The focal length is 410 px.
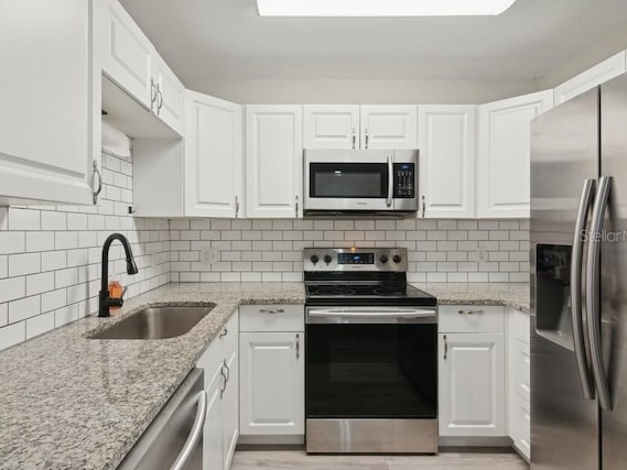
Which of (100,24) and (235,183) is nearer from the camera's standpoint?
(100,24)

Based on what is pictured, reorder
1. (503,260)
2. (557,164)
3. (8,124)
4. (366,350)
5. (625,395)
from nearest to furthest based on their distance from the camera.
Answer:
1. (8,124)
2. (625,395)
3. (557,164)
4. (366,350)
5. (503,260)

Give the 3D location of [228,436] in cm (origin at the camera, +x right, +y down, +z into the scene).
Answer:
(-41, 97, 198)

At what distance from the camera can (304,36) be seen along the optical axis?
7.50ft

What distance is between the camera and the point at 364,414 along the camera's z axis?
229 centimetres

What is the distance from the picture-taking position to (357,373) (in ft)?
7.48

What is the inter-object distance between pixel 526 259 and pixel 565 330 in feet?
5.43

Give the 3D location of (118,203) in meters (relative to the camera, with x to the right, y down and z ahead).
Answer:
(-1.02, -0.17, 2.14)

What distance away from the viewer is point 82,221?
68.2 inches

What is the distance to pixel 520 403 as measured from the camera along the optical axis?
2.20m

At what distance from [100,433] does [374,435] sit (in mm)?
1872

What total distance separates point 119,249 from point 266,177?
967 mm

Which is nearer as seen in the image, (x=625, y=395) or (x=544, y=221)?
(x=625, y=395)

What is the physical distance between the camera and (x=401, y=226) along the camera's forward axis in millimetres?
2949

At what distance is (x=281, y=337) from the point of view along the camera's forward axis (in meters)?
2.31

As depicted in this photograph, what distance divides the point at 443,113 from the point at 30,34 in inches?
90.6

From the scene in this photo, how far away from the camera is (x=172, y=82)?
2127 mm

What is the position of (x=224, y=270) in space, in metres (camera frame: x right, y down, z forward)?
(-0.63, 0.25, 2.92)

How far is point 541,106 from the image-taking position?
2.50 meters

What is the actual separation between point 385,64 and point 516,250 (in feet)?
5.18

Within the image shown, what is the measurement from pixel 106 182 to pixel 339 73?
165cm

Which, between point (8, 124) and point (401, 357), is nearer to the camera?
point (8, 124)

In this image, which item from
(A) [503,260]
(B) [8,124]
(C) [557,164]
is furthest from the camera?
(A) [503,260]
